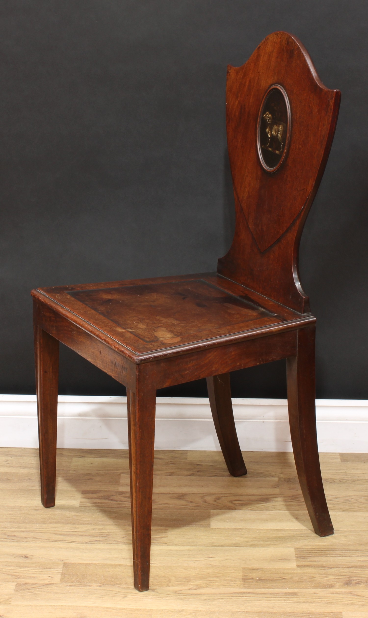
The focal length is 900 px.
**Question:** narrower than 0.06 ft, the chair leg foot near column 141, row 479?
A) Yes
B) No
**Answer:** B

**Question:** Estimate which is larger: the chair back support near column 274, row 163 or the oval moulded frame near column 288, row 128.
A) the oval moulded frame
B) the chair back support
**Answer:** B

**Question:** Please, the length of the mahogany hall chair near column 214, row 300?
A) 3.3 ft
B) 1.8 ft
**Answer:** A

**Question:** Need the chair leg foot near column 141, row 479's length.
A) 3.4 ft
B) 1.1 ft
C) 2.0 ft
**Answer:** B

